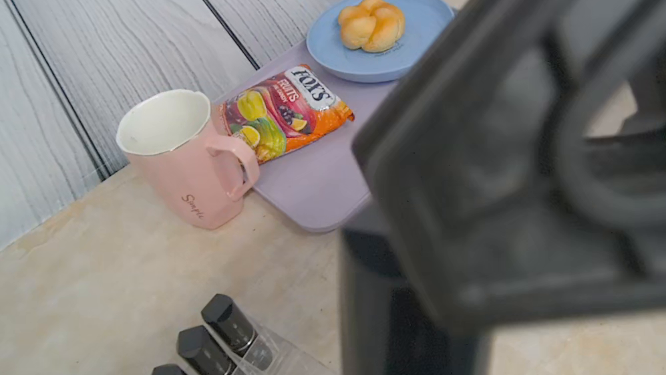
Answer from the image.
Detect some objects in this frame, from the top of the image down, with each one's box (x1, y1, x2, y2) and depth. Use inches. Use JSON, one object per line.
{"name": "colorful candy bag", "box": [214, 64, 354, 163], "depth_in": 19.1}
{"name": "pink mug", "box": [116, 90, 259, 229], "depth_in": 15.8}

